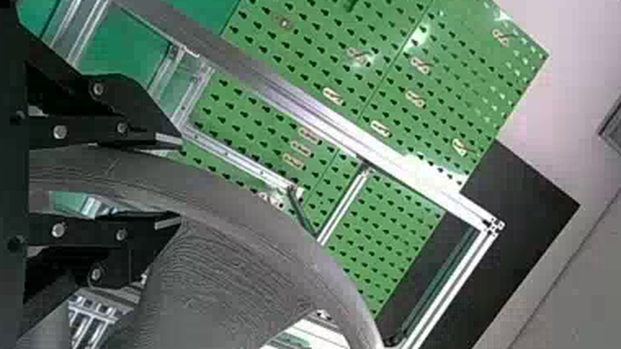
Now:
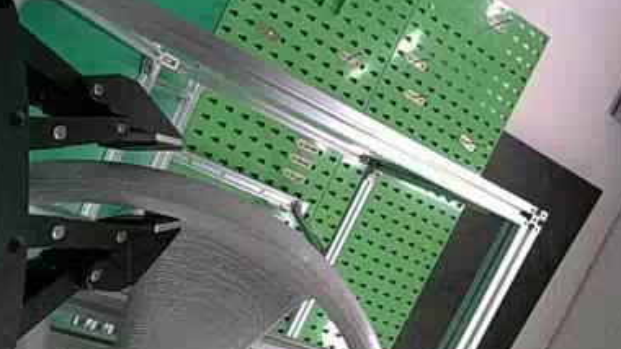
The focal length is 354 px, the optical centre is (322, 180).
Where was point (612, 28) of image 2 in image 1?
[610, 51]
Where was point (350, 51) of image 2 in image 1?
[358, 48]
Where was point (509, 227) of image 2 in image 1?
[472, 232]
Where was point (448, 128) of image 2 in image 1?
[443, 131]
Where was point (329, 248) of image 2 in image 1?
[320, 233]
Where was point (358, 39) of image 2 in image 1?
[367, 38]
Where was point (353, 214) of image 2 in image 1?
[346, 203]
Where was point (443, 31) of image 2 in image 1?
[449, 38]
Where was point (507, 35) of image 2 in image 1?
[509, 48]
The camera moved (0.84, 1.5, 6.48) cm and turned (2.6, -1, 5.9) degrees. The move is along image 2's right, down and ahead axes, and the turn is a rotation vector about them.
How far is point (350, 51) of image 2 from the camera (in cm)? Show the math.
In image 1: (358, 48)
Lens distortion: small
Corrected for the turn = (358, 48) rotated by (-2.6, 1, -5.9) degrees = (351, 63)
Shift in y = 63 − 51 = 12 px
Pixels from centre = 63 − 180 = -117 px
Depth = (focal length × move down − pixels from centre × move ahead) ÷ shift = (354 × 1.5 − (-117) × 6.48) ÷ 12 = (531 − (-758.16)) ÷ 12 = 1289.16 ÷ 12 = 107.4 cm
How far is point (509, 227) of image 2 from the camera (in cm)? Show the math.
In image 1: (472, 232)
Lens distortion: small
Corrected for the turn = (472, 232) rotated by (-2.6, 1, -5.9) degrees = (486, 233)
Shift in x = 486 − 509 = -23 px
Pixels from centre = 486 − 322 = 164 px
Depth = (focal length × move right − pixels from centre × move ahead) ÷ shift = (354 × 0.84 − 164 × 6.48) ÷ (-23) = (297.36 − 1062.72) ÷ (-23) = -765.36 ÷ (-23) = 33.3 cm
